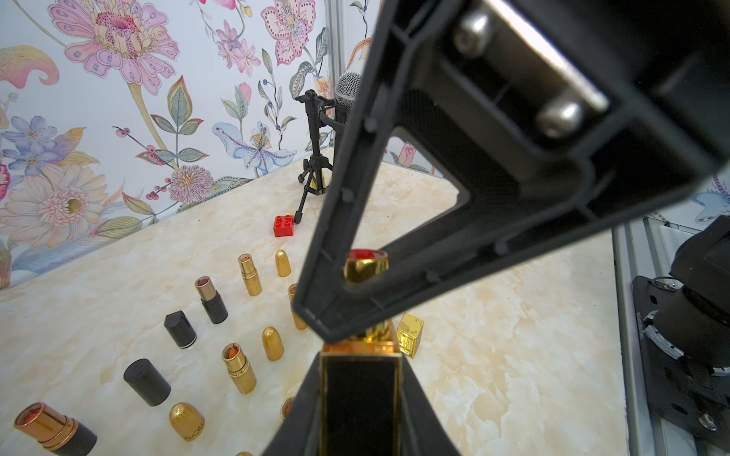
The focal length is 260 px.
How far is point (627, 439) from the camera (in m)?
0.233
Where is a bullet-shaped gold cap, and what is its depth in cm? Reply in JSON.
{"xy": [186, 418], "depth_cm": 22.1}
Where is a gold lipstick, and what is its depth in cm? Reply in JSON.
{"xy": [249, 274], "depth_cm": 34.3}
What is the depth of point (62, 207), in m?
0.419
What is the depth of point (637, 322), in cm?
32.5
